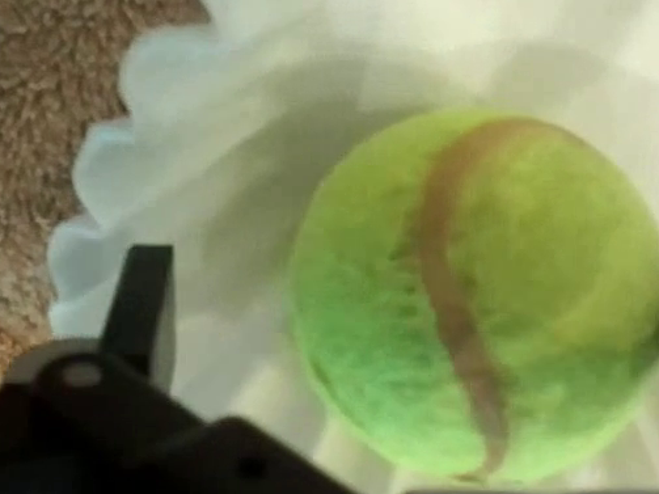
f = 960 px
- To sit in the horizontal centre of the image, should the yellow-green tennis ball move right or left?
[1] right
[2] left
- 2
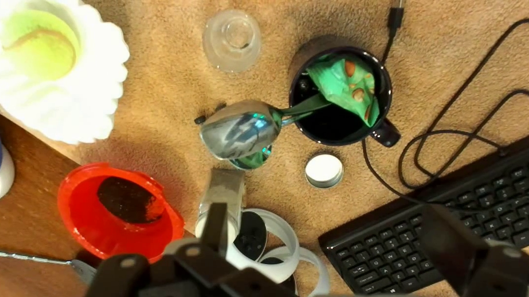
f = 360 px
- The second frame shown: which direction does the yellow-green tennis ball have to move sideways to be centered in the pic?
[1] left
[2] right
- 2
